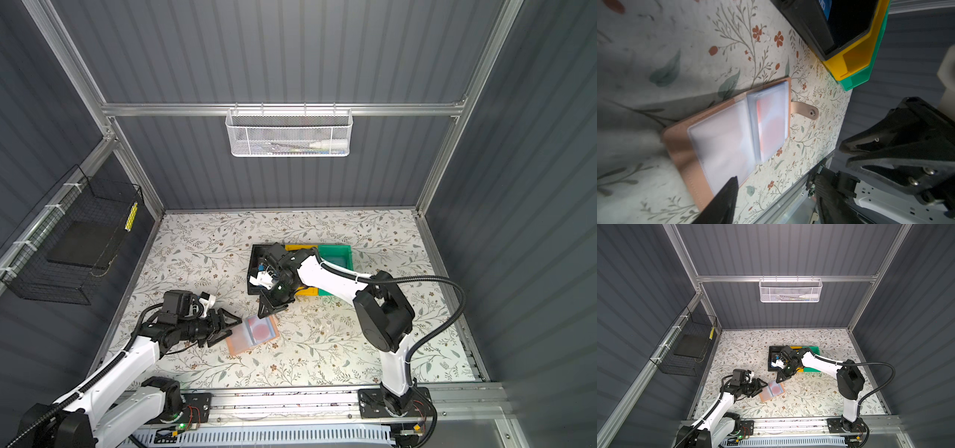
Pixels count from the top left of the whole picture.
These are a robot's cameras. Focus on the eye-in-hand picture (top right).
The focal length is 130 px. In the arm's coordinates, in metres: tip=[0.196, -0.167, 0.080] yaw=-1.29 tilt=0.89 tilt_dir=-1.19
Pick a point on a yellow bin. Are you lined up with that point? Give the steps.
Yellow bin: at (854, 59)
Where the gripper would land if lowered straight down: (730, 151)
Offset right in the image ≈ 0.288 m
Offset up in the image ≈ 0.076 m
Image right, in the arm's axes = (cos(yaw), sin(yaw)) = (cos(-1.29), sin(-1.29)) = (0.277, -0.961)
Image up, in the arm's axes = (-sin(yaw), cos(yaw)) = (0.961, 0.277)
Move = offset right × image right + offset up × image up = 0.288 × (0.277, -0.961) + 0.076 × (0.961, 0.277) = (0.153, -0.256) m
Target = tip + move = (0.196, -0.167) + (0.153, -0.256) = (0.349, -0.423) m
Distance to move = √(0.153² + (-0.256)²) = 0.298 m
Lined up (within 0.02 m)? 0.298 ≥ 0.02, so no
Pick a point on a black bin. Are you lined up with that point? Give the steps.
Black bin: at (807, 29)
Where the gripper would land if lowered straight down: (730, 151)
Offset right in the image ≈ 0.094 m
Offset up in the image ≈ 0.108 m
Image right, in the arm's axes = (cos(yaw), sin(yaw)) = (cos(-1.29), sin(-1.29)) = (0.277, -0.961)
Image up, in the arm's axes = (-sin(yaw), cos(yaw)) = (0.961, 0.277)
Move = offset right × image right + offset up × image up = 0.094 × (0.277, -0.961) + 0.108 × (0.961, 0.277) = (0.130, -0.060) m
Target = tip + move = (0.196, -0.167) + (0.130, -0.060) = (0.326, -0.227) m
Distance to move = √(0.130² + (-0.060)²) = 0.143 m
Lined up (within 0.02 m)? 0.143 ≥ 0.02, so no
